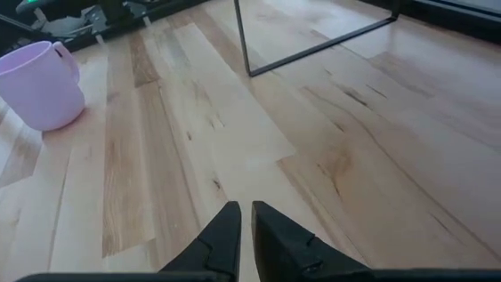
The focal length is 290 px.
Query: How far is the pink mug in front of your fingers, counting only the gripper's forward direction?
Result: ~0.247 m
Query: To aim at the pink mug, where should the TCP go, across and up or down?
Result: left 0.223 m, up 0.032 m
